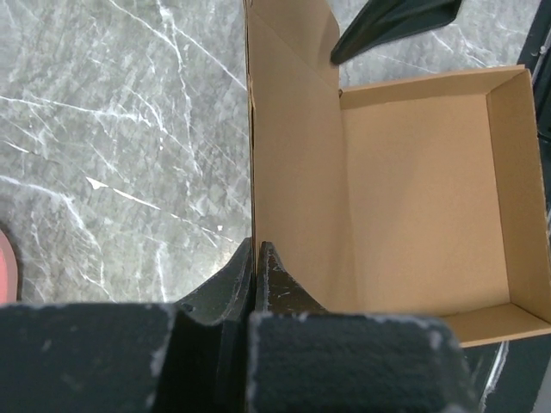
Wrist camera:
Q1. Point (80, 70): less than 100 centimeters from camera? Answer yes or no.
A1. Yes

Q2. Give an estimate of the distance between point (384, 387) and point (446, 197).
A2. 40.5 centimeters

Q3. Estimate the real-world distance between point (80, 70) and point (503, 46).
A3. 52.8 centimeters

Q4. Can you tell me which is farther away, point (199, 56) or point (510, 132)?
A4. Point (199, 56)

